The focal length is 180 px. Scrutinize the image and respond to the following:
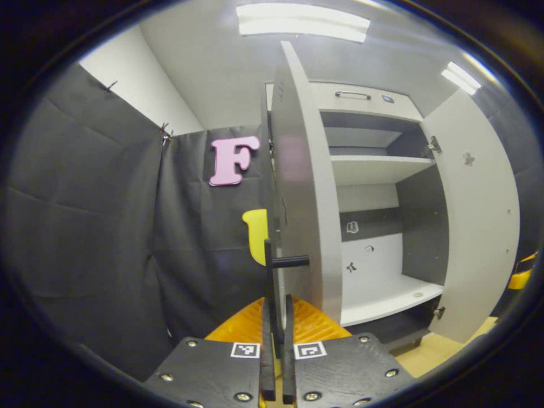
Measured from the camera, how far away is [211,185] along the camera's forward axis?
0.884m

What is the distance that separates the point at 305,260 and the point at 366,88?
64.6 cm

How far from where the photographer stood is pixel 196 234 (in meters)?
0.820

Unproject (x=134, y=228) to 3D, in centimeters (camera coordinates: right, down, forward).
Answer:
(-64.7, 12.4, 66.7)

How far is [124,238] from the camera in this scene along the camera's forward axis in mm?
592

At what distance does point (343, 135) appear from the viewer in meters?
0.637

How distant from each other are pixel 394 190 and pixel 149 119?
136.2 centimetres

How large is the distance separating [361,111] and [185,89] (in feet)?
6.605

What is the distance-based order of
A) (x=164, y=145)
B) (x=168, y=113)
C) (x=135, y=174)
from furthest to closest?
1. (x=168, y=113)
2. (x=164, y=145)
3. (x=135, y=174)

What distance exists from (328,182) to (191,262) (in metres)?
0.859

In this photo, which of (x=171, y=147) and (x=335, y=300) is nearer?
(x=335, y=300)

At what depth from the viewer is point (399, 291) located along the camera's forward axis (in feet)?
1.502

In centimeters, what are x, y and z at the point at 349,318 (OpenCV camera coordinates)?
(21.7, 36.2, 37.7)

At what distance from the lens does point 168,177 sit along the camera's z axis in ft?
2.905

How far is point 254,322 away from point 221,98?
234.2cm

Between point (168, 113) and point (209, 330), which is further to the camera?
point (168, 113)

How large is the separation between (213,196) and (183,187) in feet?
0.606

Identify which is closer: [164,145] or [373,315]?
[373,315]

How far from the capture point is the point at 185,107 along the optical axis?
1701 millimetres

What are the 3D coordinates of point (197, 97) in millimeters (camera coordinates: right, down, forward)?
(-887, -1441, 1666)

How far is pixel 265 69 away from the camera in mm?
1356

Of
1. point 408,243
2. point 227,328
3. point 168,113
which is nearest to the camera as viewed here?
point 227,328

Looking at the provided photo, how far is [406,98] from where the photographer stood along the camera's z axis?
16.15 inches
